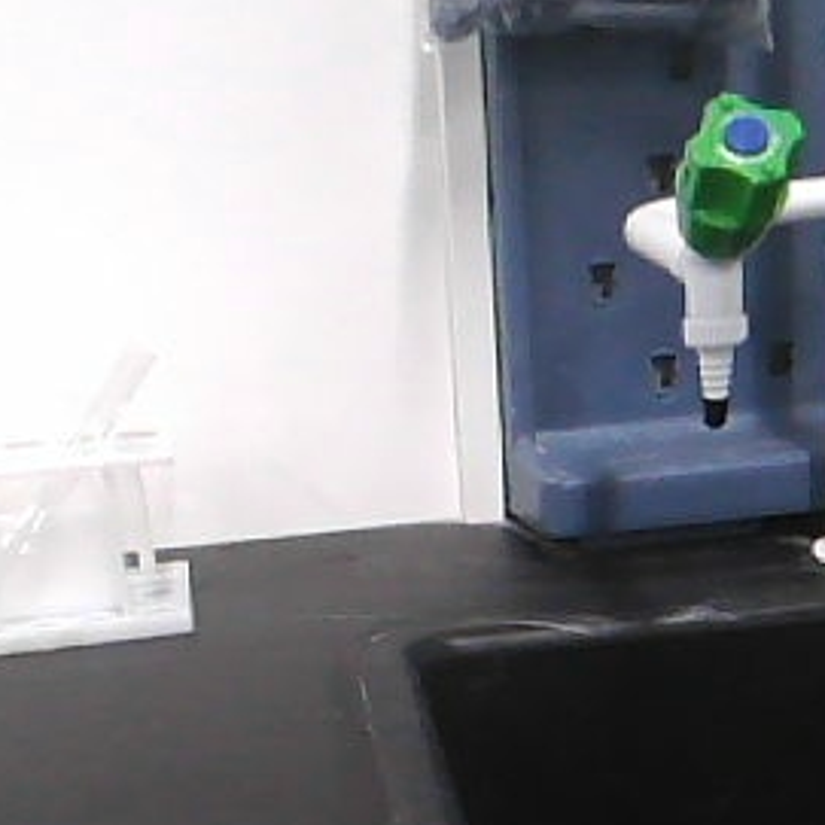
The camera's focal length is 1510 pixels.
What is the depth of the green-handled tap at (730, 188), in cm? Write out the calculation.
Real size ≈ 5.6 cm
Opposite edges: (708, 257), (759, 104)
Size in the image = √((759 - 708)² + (257 - 104)²) = 161 px
Distance = focal length × real size / size in the image = 1510 × 5.6 / 161 = 52.5 cm
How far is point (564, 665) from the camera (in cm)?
73.9
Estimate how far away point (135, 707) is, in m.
0.69
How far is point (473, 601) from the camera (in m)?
0.79
